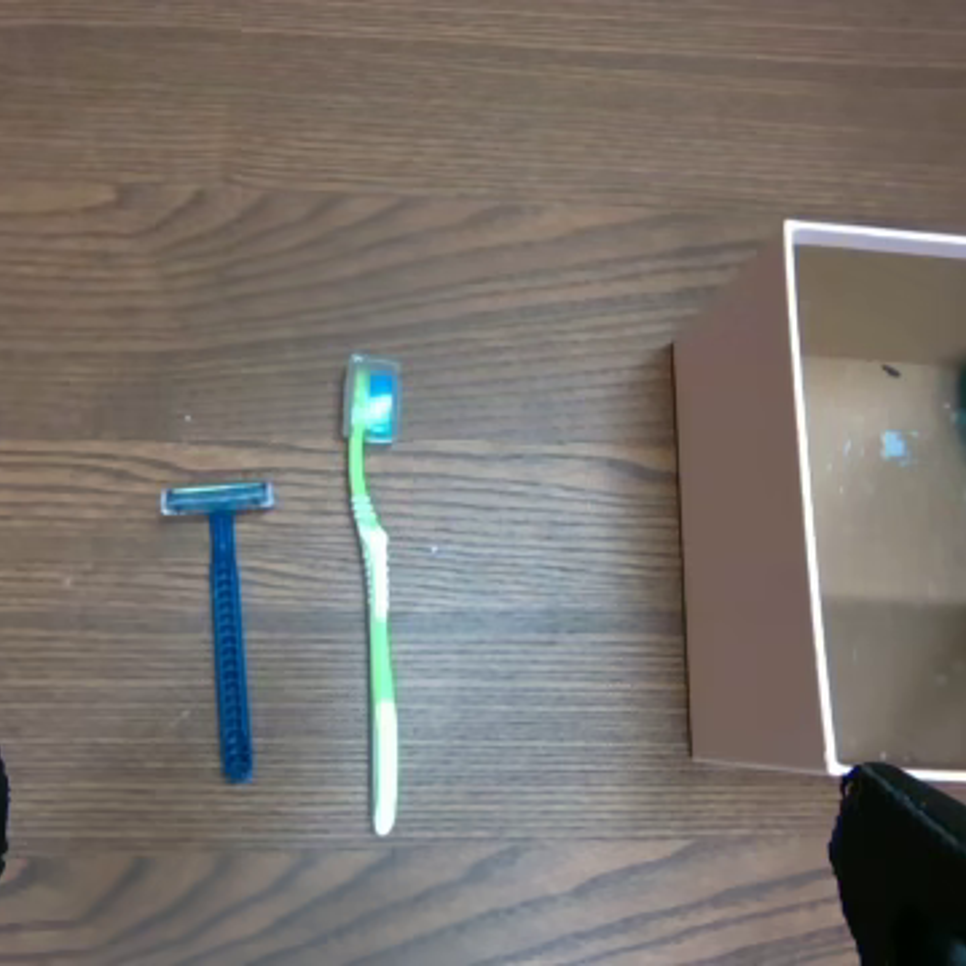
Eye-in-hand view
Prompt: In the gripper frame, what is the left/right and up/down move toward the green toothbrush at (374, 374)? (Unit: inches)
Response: The gripper should go 0.7 in to the left and 1.9 in down.

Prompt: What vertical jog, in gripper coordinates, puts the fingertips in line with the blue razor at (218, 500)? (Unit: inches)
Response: The up/down offset of the blue razor at (218, 500) from the tool axis, in the tool frame, is 3.3 in down.

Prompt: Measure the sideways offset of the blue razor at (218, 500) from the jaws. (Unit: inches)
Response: My estimate is 3.0 in to the left.

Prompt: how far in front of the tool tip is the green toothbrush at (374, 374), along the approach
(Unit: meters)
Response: 0.281 m along the approach axis.

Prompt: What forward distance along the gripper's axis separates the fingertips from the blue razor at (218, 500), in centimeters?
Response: Around 23.4 cm to go.

